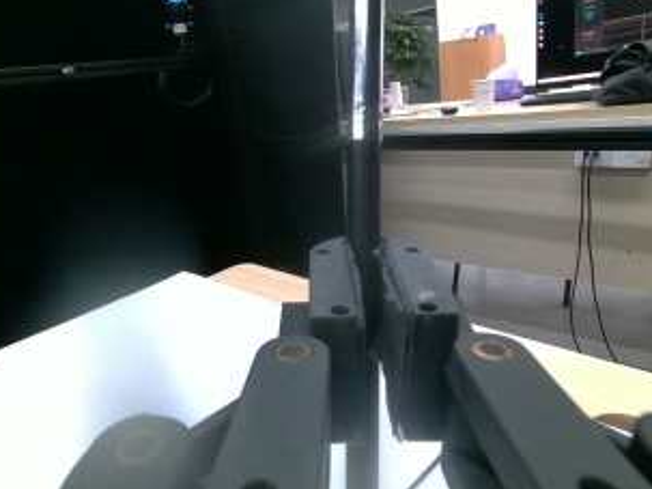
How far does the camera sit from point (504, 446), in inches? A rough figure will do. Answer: Its depth is about 2 in.
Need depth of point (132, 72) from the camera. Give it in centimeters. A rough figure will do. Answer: It's roughly 137 cm from the lens.
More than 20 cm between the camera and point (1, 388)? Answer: yes
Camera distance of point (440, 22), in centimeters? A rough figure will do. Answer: About 380 cm from the camera.
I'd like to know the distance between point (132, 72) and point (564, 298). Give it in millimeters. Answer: Estimated: 1640 mm.
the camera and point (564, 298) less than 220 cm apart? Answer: yes
